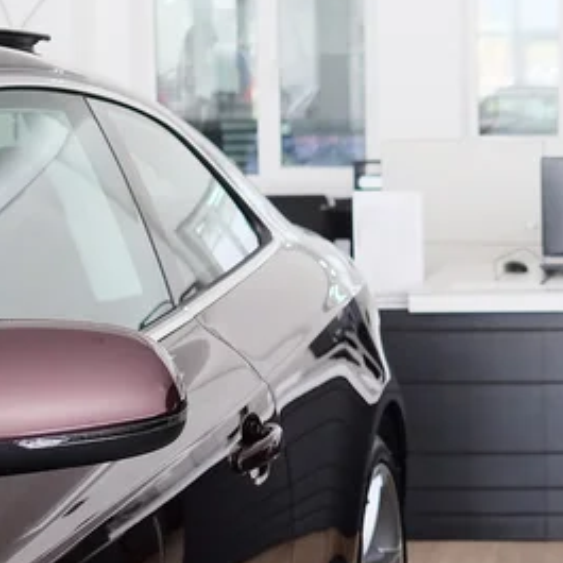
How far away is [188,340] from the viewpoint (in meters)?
1.98

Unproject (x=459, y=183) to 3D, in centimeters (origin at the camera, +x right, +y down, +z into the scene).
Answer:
(59, -33, 661)

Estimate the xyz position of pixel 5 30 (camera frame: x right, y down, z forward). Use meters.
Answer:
(-0.28, -0.26, 2.05)

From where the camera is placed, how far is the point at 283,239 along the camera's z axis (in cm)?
266

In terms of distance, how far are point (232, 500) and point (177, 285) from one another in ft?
0.96

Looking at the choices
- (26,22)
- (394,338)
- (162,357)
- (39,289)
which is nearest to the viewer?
(162,357)

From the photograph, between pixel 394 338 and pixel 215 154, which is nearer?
pixel 215 154

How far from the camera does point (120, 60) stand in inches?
419

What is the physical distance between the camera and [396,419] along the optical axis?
3047 mm

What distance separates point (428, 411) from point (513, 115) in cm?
566

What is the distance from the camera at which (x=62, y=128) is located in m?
2.03

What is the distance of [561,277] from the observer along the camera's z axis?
5663mm

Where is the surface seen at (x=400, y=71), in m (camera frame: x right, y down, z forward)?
(0.63, -1.11, 10.45)

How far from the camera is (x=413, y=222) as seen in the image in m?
5.34

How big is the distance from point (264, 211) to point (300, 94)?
830 centimetres

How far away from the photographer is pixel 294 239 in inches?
107

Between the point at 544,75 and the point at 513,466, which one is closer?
the point at 513,466

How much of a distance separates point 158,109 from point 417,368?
9.47ft

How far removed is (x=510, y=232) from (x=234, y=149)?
4.45 meters

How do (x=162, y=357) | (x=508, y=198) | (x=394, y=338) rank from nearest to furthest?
(x=162, y=357) → (x=394, y=338) → (x=508, y=198)

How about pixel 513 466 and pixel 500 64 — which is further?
pixel 500 64

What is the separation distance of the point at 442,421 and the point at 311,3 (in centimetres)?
592

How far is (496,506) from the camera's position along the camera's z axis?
17.2 ft
